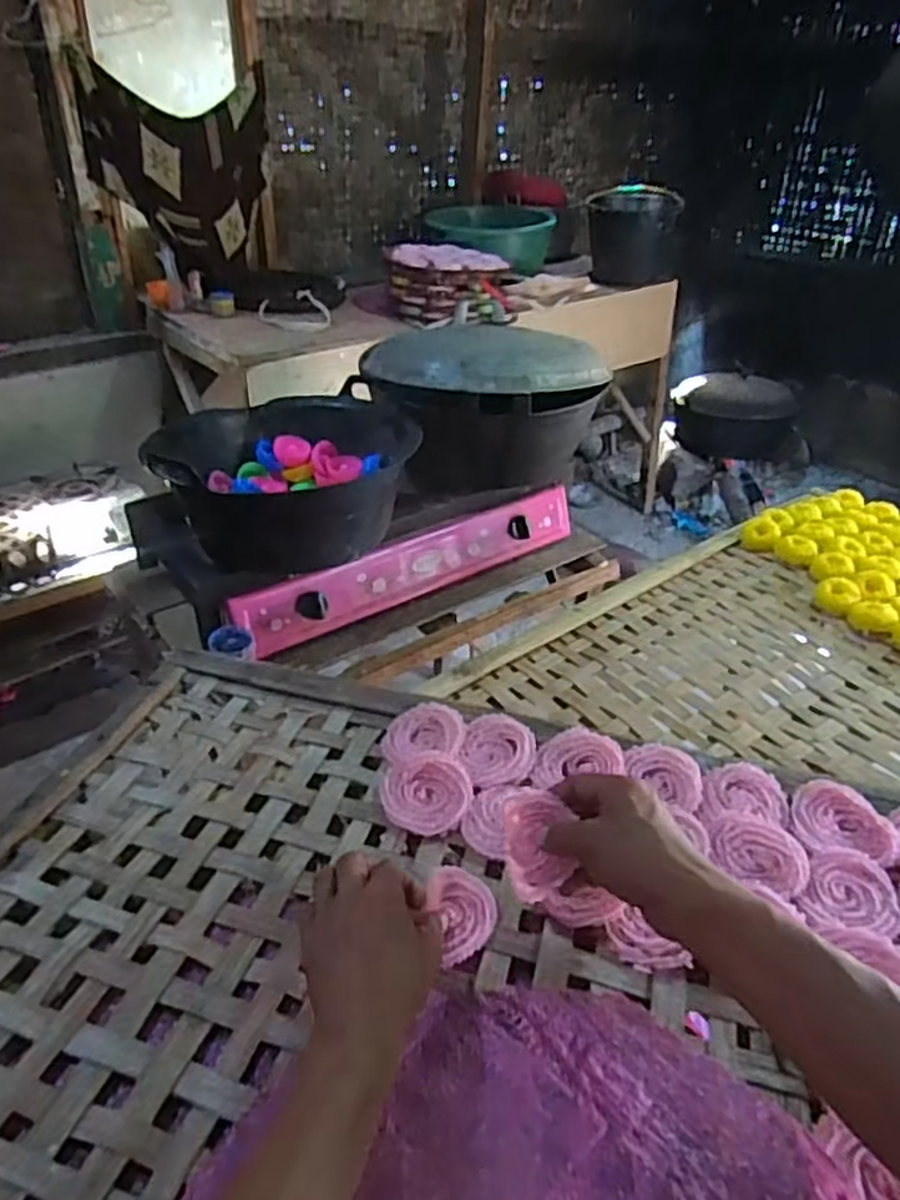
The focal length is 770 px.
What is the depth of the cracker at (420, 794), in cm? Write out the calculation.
Edge pixels: (378, 794), (473, 794)
Real span ≈ 8.2 cm
Span in the image = 473 - 378 = 95 px
Depth = focal length * real span / span in the image = 770 * 8.2 / 95 = 66.5 cm
